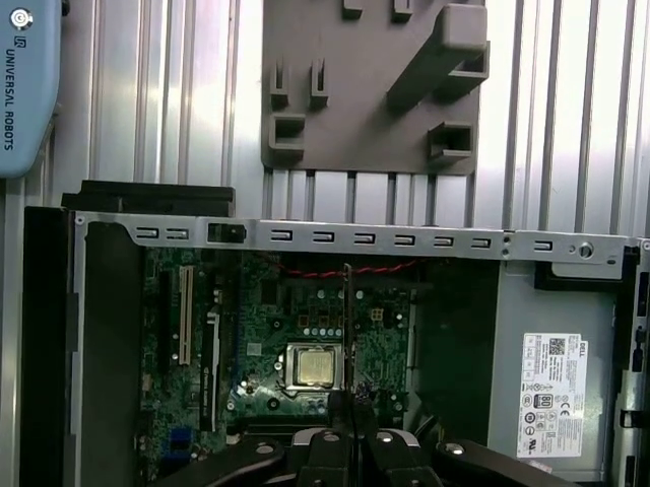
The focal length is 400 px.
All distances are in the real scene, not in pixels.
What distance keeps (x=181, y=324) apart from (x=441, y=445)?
0.927 feet

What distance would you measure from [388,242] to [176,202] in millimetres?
120

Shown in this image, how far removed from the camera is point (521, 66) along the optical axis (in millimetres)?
394

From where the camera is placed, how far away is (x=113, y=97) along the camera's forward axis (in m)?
0.360

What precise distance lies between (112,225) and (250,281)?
0.559 ft

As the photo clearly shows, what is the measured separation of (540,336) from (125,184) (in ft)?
0.873

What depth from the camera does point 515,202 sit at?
398 mm

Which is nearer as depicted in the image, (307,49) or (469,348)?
(469,348)

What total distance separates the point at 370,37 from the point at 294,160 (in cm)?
13.7

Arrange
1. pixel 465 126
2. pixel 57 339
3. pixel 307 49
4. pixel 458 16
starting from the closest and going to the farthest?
pixel 57 339, pixel 458 16, pixel 465 126, pixel 307 49

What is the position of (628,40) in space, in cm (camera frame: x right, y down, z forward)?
(30.7, -21.1, 40.4)

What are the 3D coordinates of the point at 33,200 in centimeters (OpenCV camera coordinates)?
(-26.2, -4.3, 35.6)

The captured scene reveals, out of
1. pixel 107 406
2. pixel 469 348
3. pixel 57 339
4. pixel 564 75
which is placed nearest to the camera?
pixel 57 339

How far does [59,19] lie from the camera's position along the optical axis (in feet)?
1.052

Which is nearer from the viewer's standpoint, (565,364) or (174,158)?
(565,364)

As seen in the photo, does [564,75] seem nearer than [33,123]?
No

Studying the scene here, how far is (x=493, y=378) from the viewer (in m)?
0.241

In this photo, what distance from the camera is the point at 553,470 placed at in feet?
0.811

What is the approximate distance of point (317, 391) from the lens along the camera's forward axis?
37.3 cm

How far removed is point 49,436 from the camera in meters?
0.204

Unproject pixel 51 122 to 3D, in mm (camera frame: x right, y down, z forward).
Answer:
(-236, -109, 343)

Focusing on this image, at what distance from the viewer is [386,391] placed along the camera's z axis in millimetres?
381

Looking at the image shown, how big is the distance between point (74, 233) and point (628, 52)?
20.35 inches
